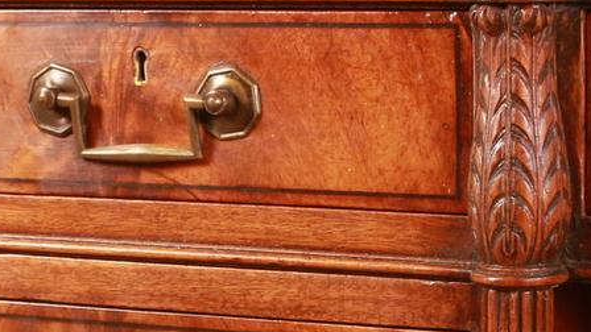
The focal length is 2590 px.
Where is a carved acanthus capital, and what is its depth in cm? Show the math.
Position in the image: (519, 149)
Opposite edges: (513, 7), (521, 286)
Size in the image = √((521 − 513)² + (286 − 7)²) = 279 px
Real size ≈ 13.8 cm
Depth = focal length × real size ÷ size in the image = 2590 × 13.8 ÷ 279 = 128.1 cm
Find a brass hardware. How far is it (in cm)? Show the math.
Position in the image: (205, 110)
Opposite edges: (33, 112), (260, 112)
Size in the image = 260 − 33 = 227 px
Real size ≈ 12.0 cm
Depth = focal length × real size ÷ size in the image = 2590 × 12.0 ÷ 227 = 136.9 cm
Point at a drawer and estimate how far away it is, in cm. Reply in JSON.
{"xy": [152, 106], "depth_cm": 137.7}
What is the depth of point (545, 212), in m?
1.281
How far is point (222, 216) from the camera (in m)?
1.368
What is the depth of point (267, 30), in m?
1.343
